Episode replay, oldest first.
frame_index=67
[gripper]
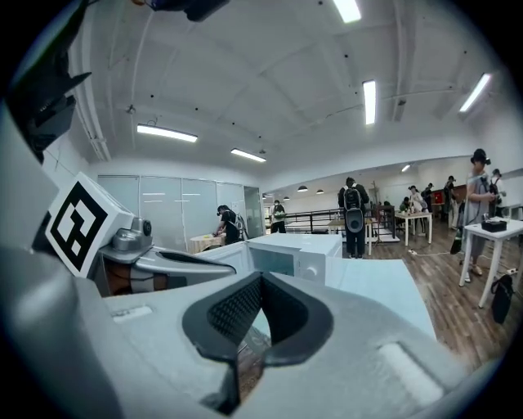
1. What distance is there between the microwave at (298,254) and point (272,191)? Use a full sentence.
The vector from the microwave at (298,254) to point (272,191) has a length of 4.43 metres.
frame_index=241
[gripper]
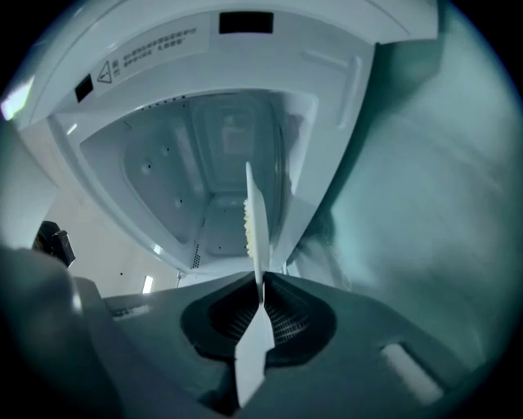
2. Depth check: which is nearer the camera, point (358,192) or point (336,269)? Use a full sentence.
Point (358,192) and point (336,269) differ in depth, and the closer of them is point (358,192).
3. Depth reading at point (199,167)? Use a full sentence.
From the viewpoint of this photo, point (199,167) is 0.30 metres away.
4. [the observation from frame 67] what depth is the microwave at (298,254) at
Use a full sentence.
Relative to the camera, the microwave at (298,254) sits at a depth of 0.41 metres.
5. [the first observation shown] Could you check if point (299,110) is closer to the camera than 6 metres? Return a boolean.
True
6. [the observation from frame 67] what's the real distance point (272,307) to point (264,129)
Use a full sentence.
The vector from point (272,307) to point (264,129) has a length of 3.84 metres.
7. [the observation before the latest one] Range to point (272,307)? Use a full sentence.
The range from the camera to point (272,307) is 0.08 metres.
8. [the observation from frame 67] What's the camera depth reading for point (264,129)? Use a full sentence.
The range from the camera to point (264,129) is 3.12 metres.
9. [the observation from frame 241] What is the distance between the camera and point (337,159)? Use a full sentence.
From where the picture was taken, point (337,159) is about 0.07 metres away.
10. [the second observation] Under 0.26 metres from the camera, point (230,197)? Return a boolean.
False
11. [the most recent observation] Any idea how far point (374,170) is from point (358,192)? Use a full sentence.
Between point (374,170) and point (358,192), the distance is 0.02 metres.
